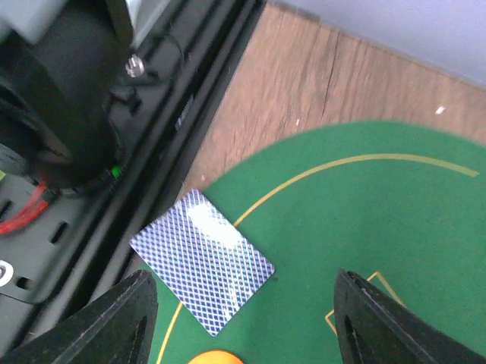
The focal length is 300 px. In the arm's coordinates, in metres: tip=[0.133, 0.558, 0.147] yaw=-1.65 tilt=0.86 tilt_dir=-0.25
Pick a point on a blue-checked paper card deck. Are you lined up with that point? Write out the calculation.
Blue-checked paper card deck: pixel (201, 257)
Where the gripper would land if lowered straight down: (212, 298)
Offset right in the picture ≈ -0.009 m
Offset up in the picture ≈ 0.027 m
Picture right, in the arm's axes = (cos(yaw), sin(yaw)) = (cos(-1.65), sin(-1.65)) = (-0.079, -0.997)
Picture up, in the arm's axes = (-sin(yaw), cos(yaw)) = (0.997, -0.079)
Move = offset right × picture right + offset up × picture up = -0.009 × (-0.079, -0.997) + 0.027 × (0.997, -0.079) = (0.028, 0.007) m
New position = tip + move = (0.133, 0.558) + (0.028, 0.007) = (0.161, 0.565) m
Length of the move = √(0.028² + 0.007²) = 0.029 m
Lined up (within 0.02 m)? 0.029 ≥ 0.02, so no
